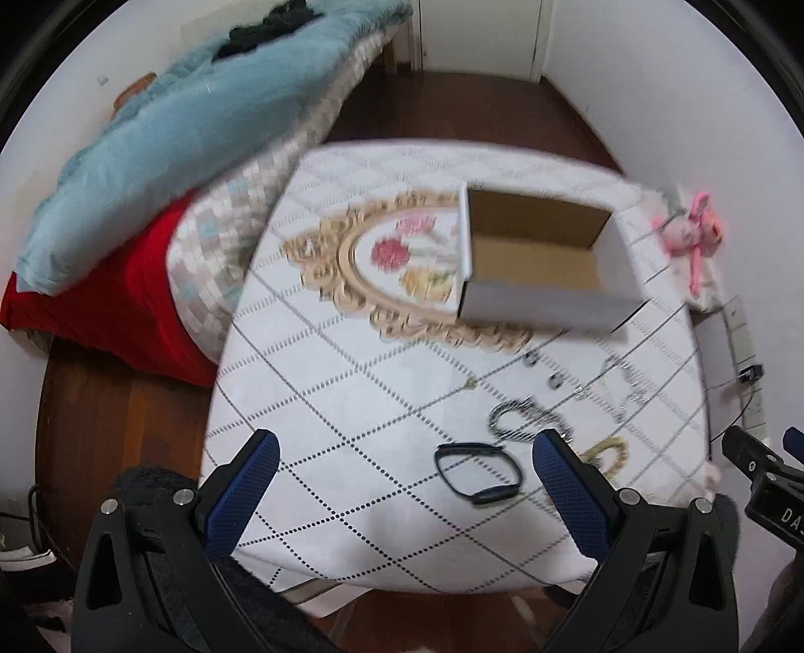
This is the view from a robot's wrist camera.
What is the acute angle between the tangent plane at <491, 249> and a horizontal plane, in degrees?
1 deg.

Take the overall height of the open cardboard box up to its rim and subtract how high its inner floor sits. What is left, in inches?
2.6 in.

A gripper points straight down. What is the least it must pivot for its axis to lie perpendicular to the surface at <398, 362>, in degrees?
0 deg.

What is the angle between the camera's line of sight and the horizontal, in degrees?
64 deg.

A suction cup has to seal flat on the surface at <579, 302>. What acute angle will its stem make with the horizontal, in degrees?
0 deg.

